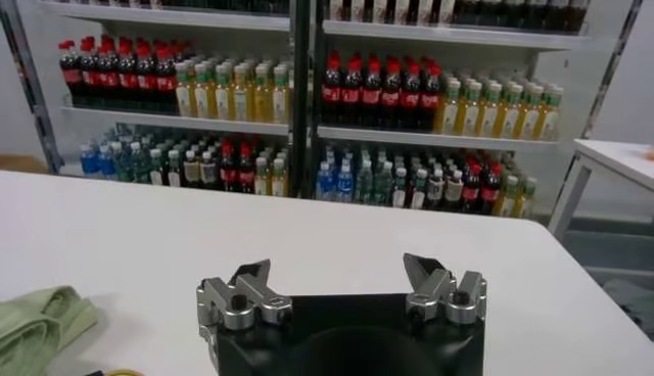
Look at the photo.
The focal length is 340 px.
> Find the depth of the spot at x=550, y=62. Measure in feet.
4.4 feet
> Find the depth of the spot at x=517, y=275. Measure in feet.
1.4 feet
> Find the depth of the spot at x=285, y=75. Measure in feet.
4.0 feet
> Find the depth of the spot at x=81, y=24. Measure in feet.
5.1 feet
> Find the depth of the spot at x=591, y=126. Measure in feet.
3.6 feet
